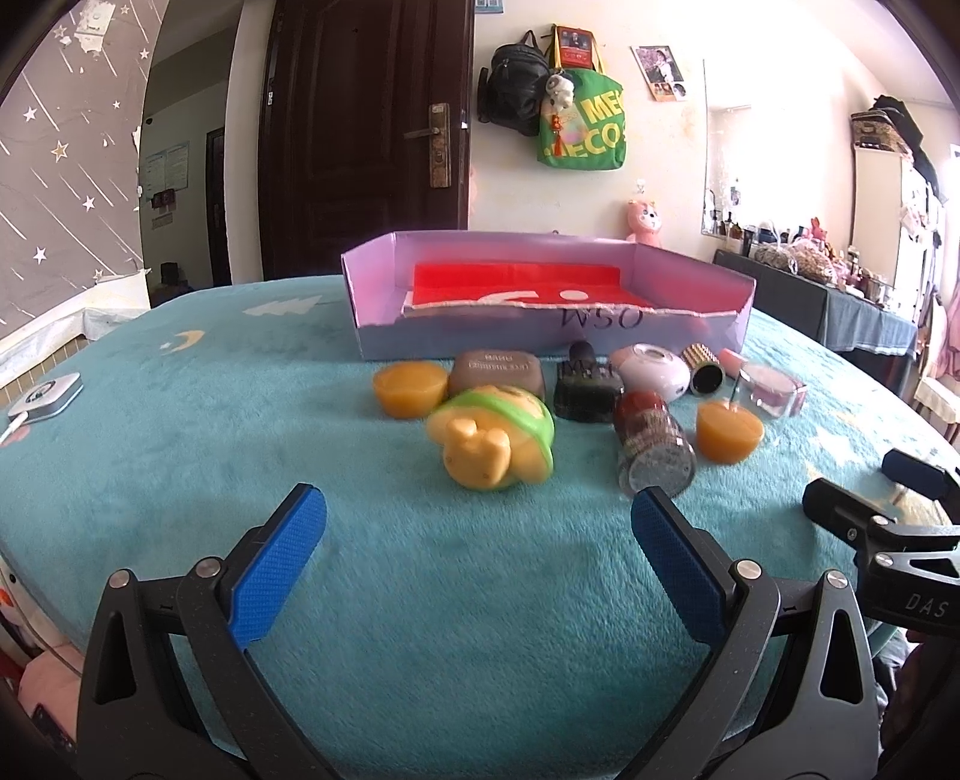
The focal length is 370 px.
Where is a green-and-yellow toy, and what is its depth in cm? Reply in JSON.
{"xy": [495, 434], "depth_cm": 11.5}
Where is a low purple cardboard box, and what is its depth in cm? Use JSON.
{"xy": [701, 302], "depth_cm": 31.0}
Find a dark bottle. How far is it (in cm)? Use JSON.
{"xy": [588, 391], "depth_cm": 16.7}
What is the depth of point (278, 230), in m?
1.129
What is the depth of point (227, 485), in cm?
12.3
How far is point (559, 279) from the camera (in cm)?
42.2
